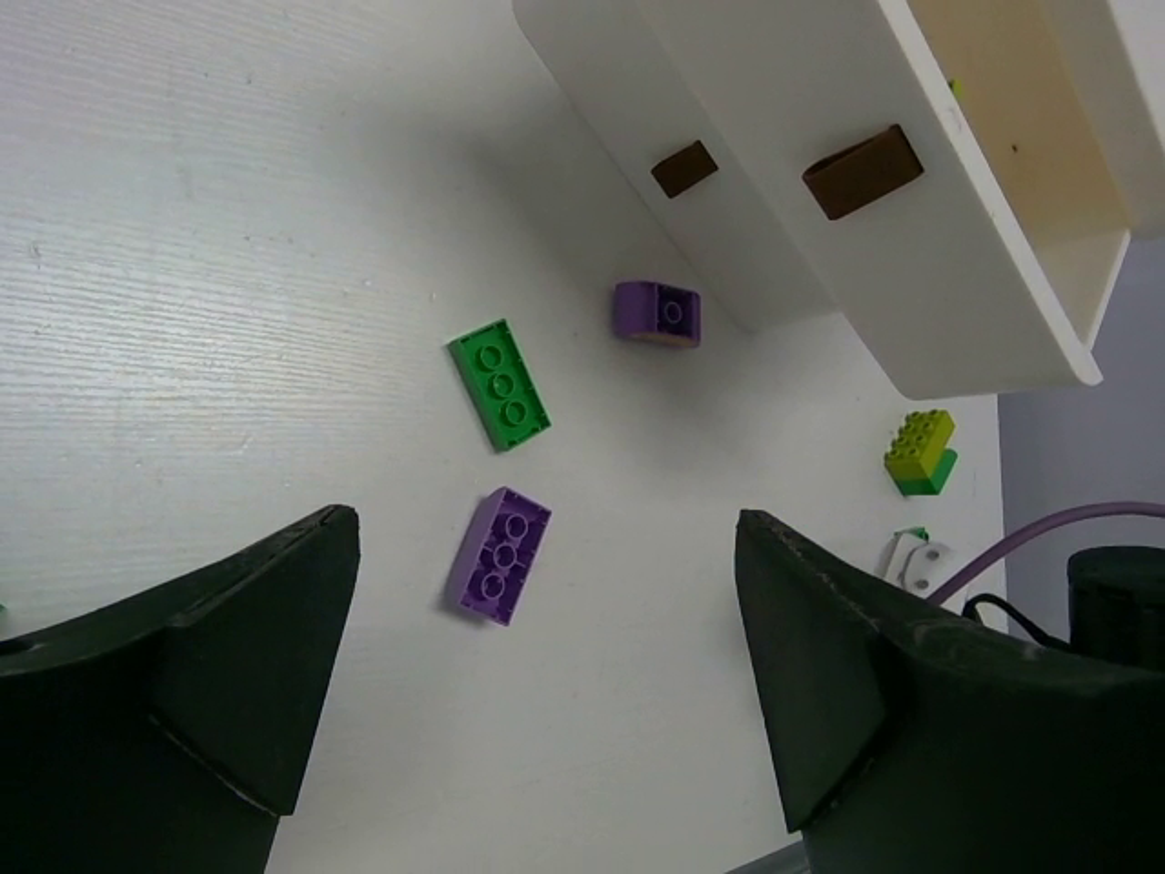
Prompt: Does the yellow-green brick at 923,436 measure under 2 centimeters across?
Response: No

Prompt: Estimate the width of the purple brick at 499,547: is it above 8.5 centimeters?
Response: No

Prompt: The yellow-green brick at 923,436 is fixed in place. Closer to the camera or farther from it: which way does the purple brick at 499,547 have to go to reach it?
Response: Farther

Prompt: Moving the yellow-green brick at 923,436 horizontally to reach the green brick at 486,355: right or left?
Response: Left

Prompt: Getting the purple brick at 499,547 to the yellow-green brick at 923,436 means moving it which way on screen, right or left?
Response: Right

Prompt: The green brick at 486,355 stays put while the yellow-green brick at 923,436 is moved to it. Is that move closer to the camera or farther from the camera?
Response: Closer

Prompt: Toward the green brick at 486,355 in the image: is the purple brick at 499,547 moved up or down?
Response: Up

